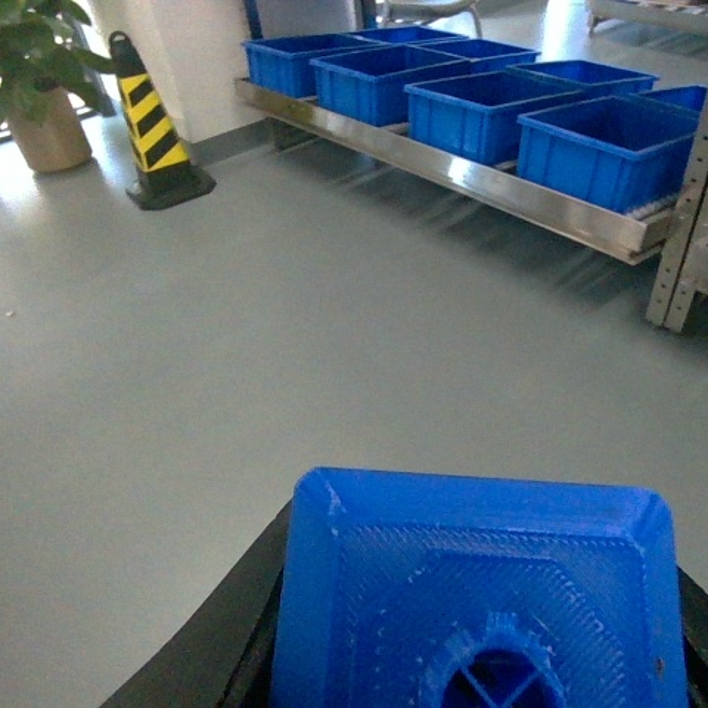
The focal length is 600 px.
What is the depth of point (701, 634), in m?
0.07
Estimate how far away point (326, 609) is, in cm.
6.4
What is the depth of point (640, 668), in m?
0.06
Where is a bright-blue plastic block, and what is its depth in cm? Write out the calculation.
Pixel: (474, 584)
Opposite edges: (282, 587), (679, 587)
Span in pixels = 679 − 282 = 397 px
True span ≈ 4.5 cm
Depth = focal length × true span ÷ span in pixels = 600 × 4.5 ÷ 397 = 6.8 cm
